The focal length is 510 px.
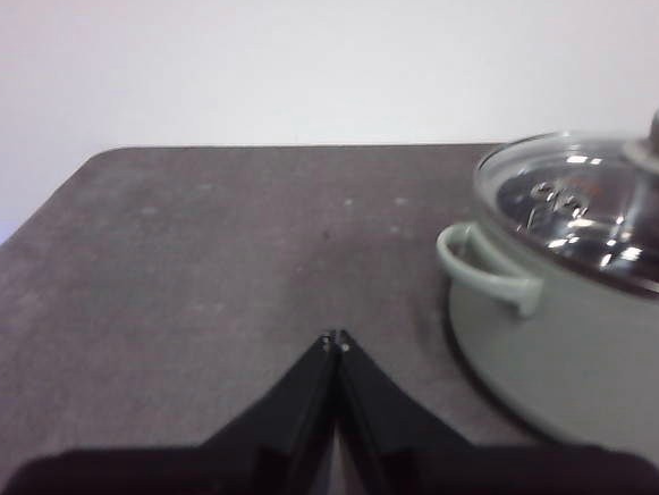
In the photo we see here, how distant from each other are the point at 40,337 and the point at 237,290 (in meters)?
0.164

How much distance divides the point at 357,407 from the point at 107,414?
0.323 metres

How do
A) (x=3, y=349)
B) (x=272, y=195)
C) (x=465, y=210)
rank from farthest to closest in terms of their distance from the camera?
(x=272, y=195) > (x=465, y=210) > (x=3, y=349)

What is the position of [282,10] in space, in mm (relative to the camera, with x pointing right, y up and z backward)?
(-63, 322, -701)

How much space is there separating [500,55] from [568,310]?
586 mm

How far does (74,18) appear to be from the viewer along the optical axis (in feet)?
2.279

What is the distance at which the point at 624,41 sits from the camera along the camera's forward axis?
0.742 m

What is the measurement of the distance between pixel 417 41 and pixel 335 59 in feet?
0.396

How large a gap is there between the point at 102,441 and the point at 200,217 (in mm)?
305

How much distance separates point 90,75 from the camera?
0.734 m

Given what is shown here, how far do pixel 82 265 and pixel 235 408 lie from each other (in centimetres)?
25.6

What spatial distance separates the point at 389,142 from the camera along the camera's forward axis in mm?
817

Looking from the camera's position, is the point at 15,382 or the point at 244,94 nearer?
the point at 15,382

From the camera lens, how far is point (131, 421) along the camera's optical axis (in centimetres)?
35.4

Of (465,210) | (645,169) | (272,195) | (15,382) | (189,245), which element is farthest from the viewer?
(272,195)

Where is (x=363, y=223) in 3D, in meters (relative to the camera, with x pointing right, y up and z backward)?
(0.039, 0.028, -0.588)

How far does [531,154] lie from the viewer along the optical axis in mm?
402

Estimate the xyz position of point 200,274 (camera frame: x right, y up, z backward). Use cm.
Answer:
(-12.6, -2.6, -50.3)

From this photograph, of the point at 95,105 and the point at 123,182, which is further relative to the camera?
the point at 95,105

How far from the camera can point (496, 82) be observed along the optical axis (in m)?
0.772

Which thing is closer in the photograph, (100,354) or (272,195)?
(100,354)

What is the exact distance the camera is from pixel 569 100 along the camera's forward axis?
79.2 centimetres

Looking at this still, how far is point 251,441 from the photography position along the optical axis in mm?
80
